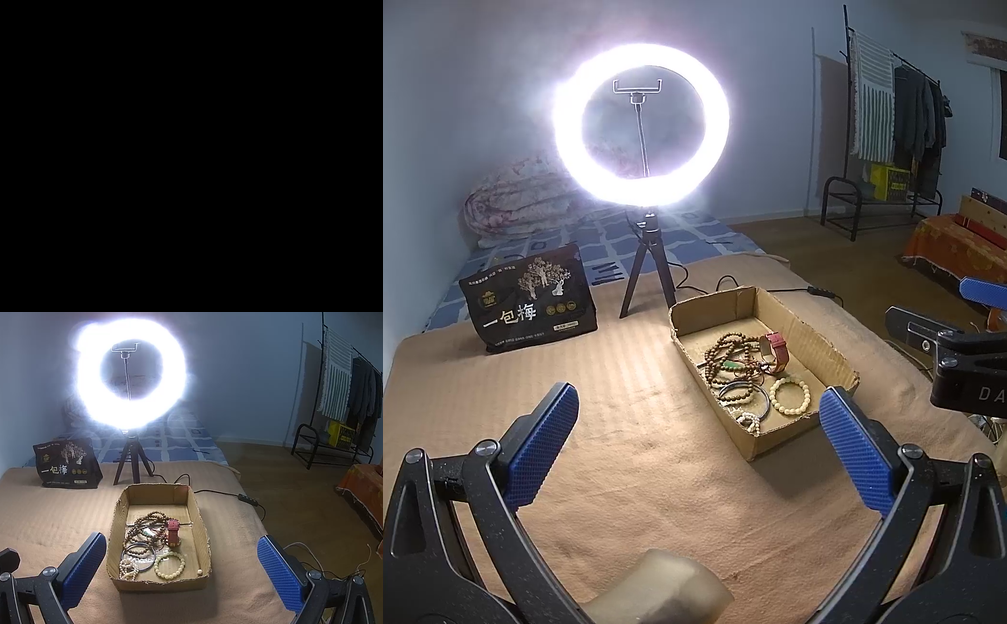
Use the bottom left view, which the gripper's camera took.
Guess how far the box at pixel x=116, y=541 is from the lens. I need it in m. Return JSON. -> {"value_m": 0.32}
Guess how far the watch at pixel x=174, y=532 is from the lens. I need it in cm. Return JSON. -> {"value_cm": 33}
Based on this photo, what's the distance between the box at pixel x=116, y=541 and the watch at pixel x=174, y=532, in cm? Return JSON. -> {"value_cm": 12}
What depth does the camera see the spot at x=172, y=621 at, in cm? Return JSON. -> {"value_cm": 22}
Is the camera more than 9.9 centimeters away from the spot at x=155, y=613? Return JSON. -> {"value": true}
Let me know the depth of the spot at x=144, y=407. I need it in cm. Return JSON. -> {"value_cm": 42}
